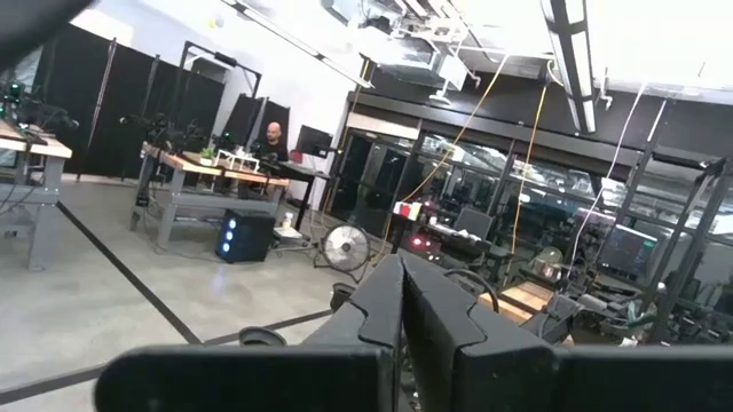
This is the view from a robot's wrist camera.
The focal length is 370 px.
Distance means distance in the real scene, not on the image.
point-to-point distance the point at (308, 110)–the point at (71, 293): 381 cm
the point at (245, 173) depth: 353 cm
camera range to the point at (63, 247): 288 cm
